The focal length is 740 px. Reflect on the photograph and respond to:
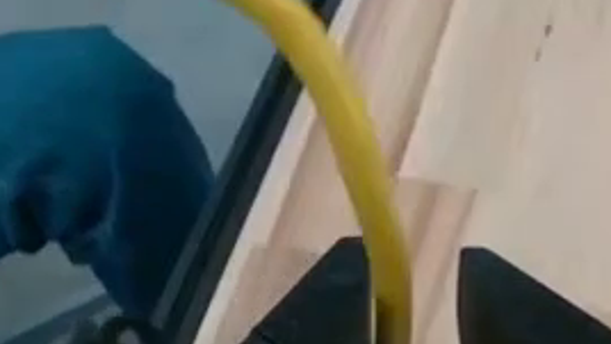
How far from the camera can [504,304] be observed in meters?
0.08

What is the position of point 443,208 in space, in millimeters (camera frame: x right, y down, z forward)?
(50, 13, 264)

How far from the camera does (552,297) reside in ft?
0.28

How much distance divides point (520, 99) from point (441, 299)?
88mm

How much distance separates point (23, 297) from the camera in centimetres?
116.0

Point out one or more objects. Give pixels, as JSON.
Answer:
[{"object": "yellow cord", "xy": [302, 55]}]

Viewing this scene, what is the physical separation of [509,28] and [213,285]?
0.523ft

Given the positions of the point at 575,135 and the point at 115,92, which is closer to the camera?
the point at 575,135

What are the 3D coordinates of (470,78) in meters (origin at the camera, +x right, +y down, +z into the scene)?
(0.067, -0.038, 0.294)

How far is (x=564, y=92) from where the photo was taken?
0.28 metres

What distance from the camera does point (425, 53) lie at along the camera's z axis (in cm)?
30.8

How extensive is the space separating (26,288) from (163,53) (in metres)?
0.56

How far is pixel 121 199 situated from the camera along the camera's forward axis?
0.52 metres

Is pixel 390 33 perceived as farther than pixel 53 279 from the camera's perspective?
No

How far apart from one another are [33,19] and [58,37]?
130.2 cm

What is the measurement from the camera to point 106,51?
51.2cm

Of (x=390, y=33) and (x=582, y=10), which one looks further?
(x=390, y=33)

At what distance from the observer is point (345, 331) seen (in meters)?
0.08
